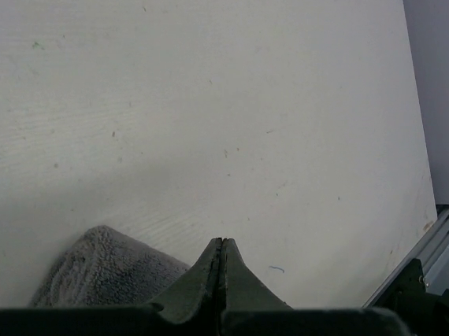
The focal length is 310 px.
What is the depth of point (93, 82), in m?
0.214
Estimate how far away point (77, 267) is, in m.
0.195
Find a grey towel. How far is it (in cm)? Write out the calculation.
Location: (108, 267)
Edges: (52, 267), (181, 262)
Apparent size = sqrt((181 - 52)^2 + (267 - 262)^2) = 129 px
True size: about 8.8 cm
Depth = focal length * true size / apparent size = 310 * 8.8 / 129 = 21.1 cm
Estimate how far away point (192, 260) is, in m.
0.262
